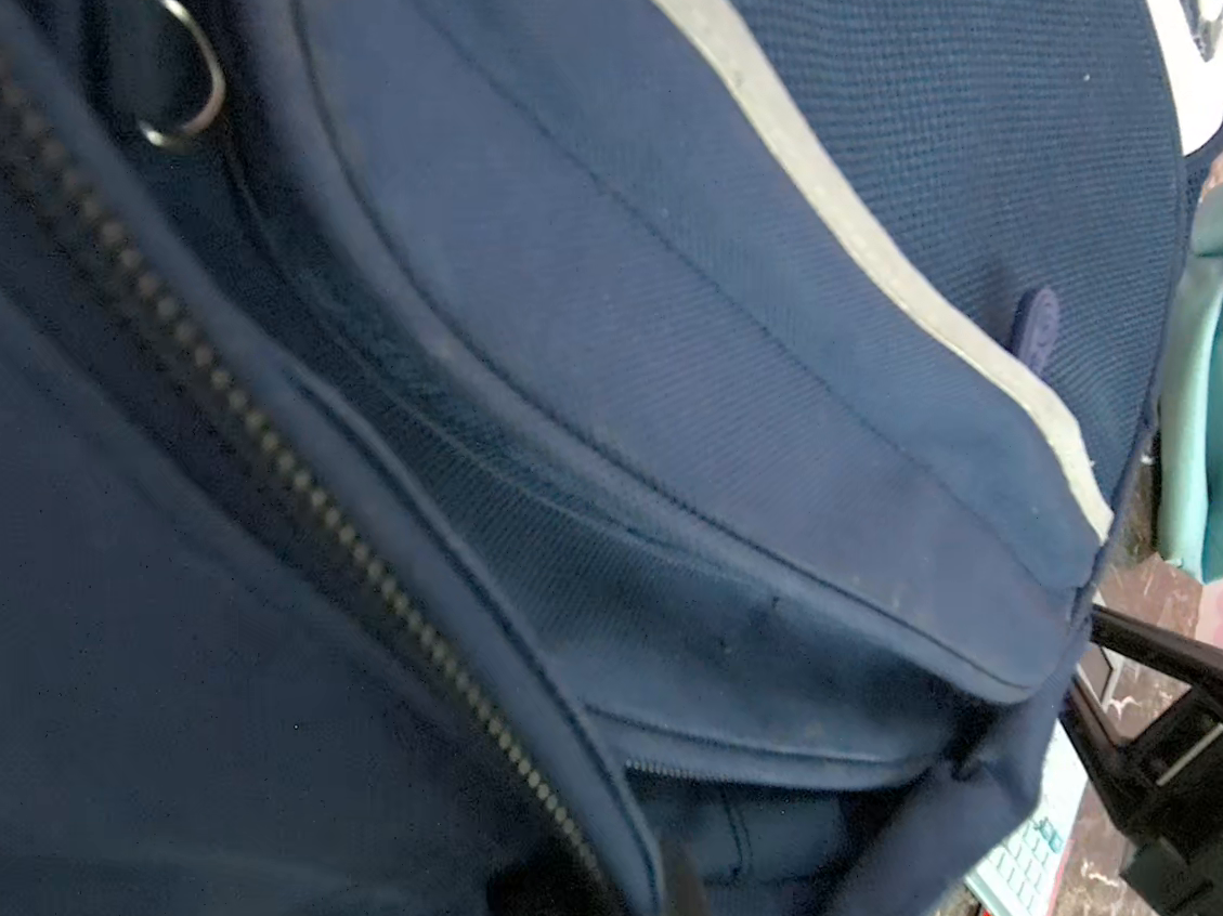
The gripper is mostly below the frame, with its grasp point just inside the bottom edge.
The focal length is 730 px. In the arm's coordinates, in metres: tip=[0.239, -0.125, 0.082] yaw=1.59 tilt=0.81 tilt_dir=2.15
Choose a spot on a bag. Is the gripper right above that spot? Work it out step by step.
Bag: at (438, 220)
Going straight down, the gripper lands at: (626, 886)
Offset right in the image ≈ -0.027 m
Offset up in the image ≈ 0.075 m
Image right, in the arm's axes = (cos(yaw), sin(yaw)) = (cos(1.59), sin(1.59)) = (-0.019, 1.000)
Image up, in the arm's axes = (-sin(yaw), cos(yaw)) = (-1.000, -0.019)
Move = offset right × image right + offset up × image up = -0.027 × (-0.019, 1.000) + 0.075 × (-1.000, -0.019) = (-0.074, -0.028) m
Target = tip + move = (0.239, -0.125) + (-0.074, -0.028) = (0.165, -0.153) m
Distance to move = √((-0.074)² + (-0.028)²) = 0.079 m
Lined up (within 0.02 m)? 0.079 ≥ 0.02, so no
